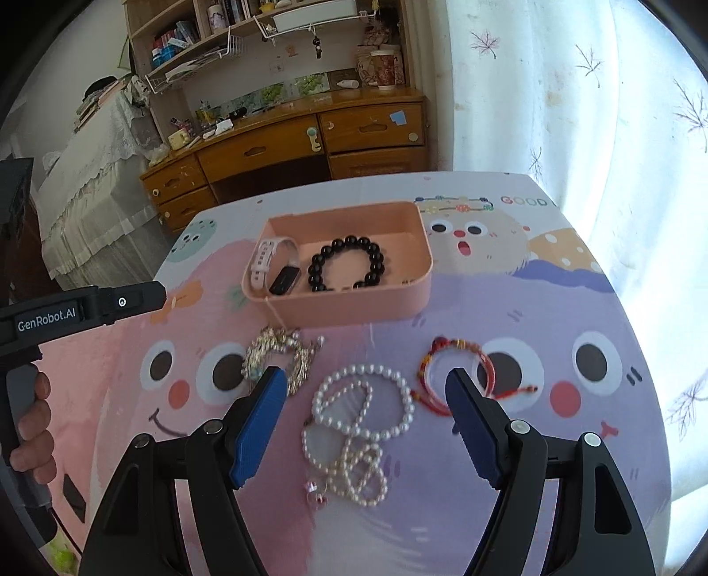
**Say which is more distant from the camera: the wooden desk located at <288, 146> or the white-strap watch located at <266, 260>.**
the wooden desk

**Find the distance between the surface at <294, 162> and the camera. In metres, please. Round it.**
0.87 metres

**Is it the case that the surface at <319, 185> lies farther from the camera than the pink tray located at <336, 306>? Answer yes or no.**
yes

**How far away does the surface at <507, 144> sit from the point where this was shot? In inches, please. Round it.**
17 inches

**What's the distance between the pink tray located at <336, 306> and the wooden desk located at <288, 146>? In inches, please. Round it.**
32 inches

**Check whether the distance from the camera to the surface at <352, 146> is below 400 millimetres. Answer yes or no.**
no

